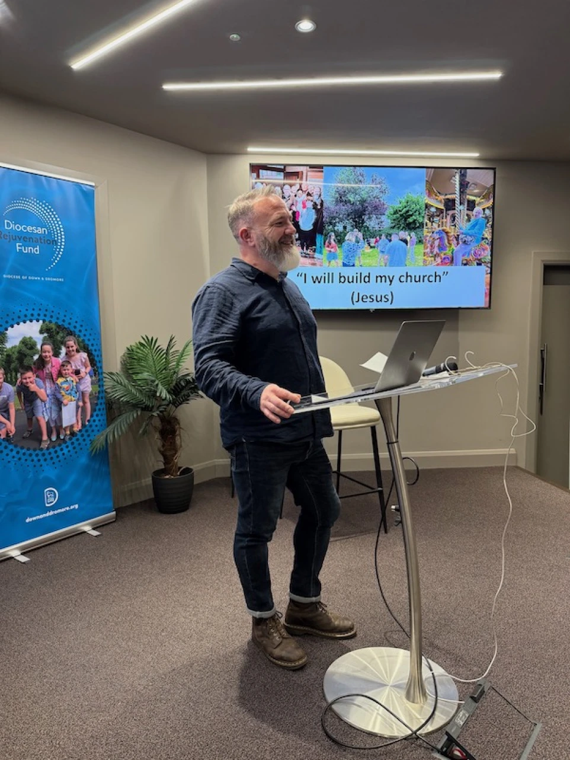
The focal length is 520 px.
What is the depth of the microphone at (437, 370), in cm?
152.3
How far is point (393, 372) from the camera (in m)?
1.262
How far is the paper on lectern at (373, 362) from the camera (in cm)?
175.2
